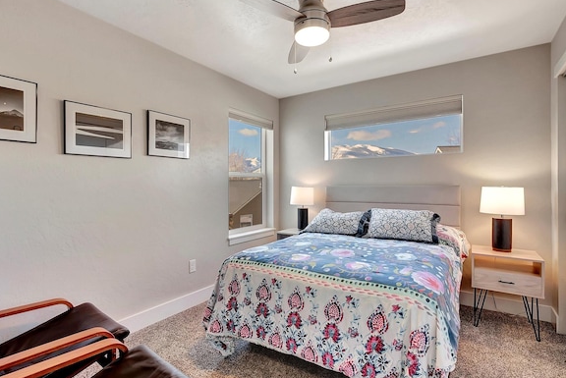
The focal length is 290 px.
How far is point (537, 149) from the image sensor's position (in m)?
2.76

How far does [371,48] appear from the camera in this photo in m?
2.76

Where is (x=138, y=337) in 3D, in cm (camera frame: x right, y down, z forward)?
(-117, 120, 235)

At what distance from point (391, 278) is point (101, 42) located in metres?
2.67

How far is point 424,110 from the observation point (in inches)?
131

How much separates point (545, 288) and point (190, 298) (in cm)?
332

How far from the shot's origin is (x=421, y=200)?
3.21 metres

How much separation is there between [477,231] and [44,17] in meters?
4.06

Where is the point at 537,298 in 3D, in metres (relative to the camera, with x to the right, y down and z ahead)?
(2.21, 0.96, 2.61)

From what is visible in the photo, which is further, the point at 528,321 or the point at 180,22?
the point at 528,321

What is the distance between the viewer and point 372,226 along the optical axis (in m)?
2.92

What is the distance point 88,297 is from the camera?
7.14 feet

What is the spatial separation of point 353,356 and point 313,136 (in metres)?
2.89

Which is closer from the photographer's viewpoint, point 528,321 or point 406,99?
point 528,321

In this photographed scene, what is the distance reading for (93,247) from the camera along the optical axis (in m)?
2.21

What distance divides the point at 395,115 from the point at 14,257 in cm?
370

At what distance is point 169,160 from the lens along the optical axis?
277 cm

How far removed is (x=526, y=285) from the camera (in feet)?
7.96

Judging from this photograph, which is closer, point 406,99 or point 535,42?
point 535,42

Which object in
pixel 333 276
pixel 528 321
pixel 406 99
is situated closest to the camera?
pixel 333 276

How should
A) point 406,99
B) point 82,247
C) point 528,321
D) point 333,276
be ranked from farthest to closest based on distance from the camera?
1. point 406,99
2. point 528,321
3. point 82,247
4. point 333,276

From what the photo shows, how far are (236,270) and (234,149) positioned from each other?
6.54ft

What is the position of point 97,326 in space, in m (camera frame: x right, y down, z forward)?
(-1.02, 0.76, 1.59)
